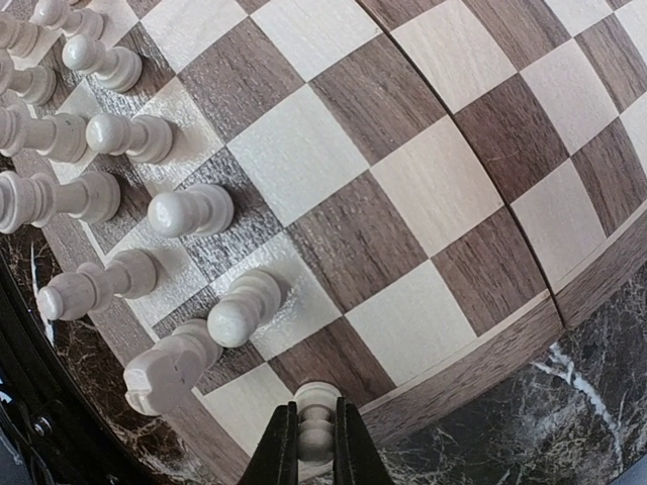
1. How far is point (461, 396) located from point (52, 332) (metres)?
The distance is about 0.198m.
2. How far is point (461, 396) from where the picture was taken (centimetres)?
Approximately 10.0cm.
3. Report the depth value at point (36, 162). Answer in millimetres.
That's 107mm.
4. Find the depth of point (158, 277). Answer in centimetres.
Around 10.7cm.
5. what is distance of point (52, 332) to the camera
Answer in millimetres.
About 148mm from the camera.
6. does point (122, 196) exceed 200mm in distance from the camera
nope
